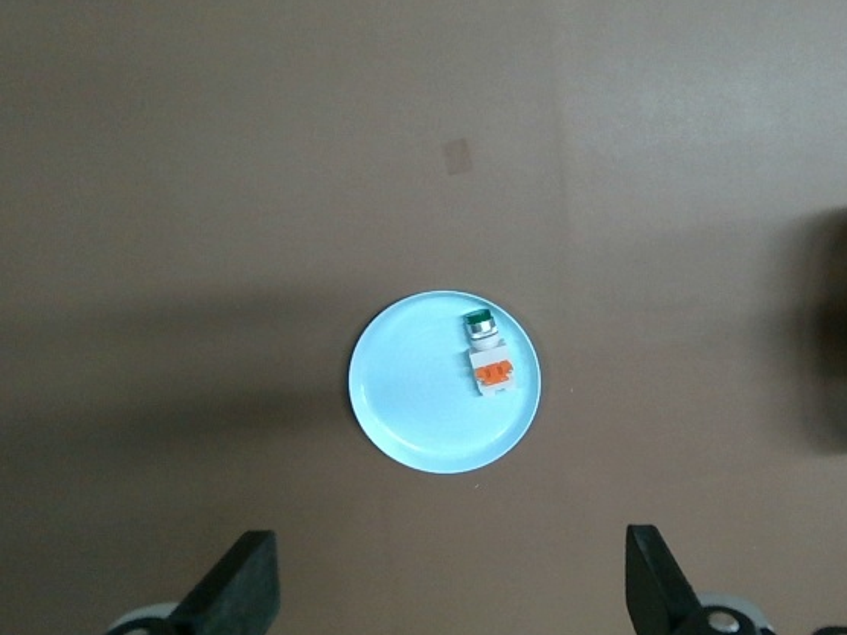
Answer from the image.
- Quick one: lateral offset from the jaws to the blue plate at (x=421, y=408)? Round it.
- Left 6 centimetres.
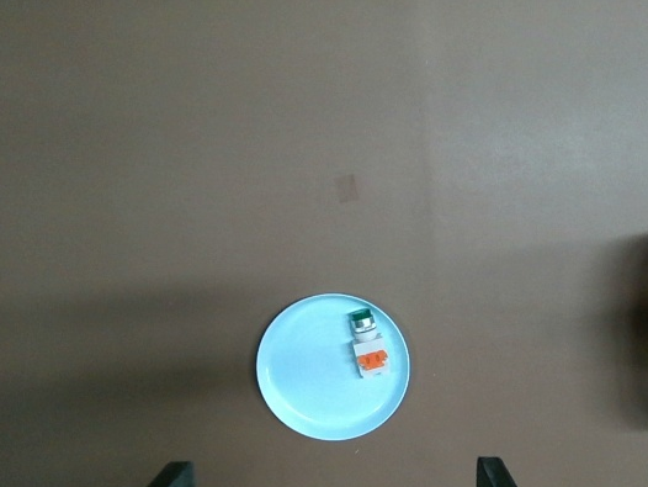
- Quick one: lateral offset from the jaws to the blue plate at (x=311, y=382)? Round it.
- Left 6 centimetres.
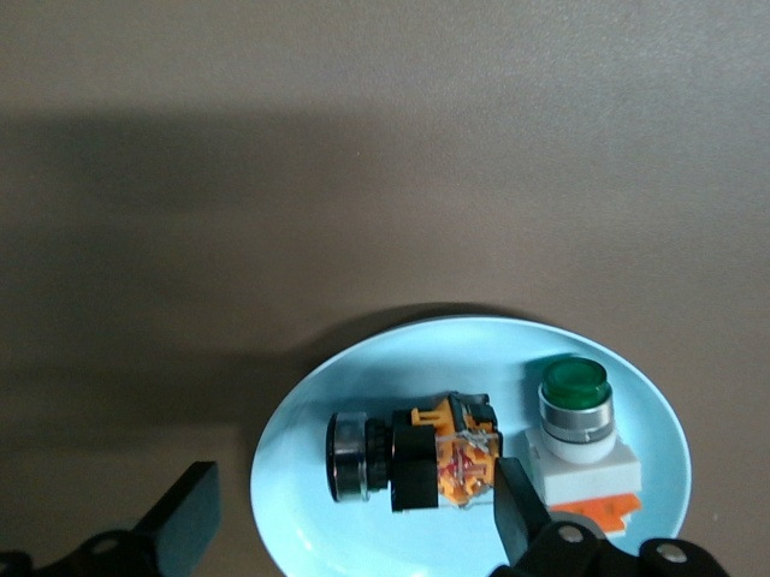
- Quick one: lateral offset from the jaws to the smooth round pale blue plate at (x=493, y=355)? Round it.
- Right 5 centimetres.
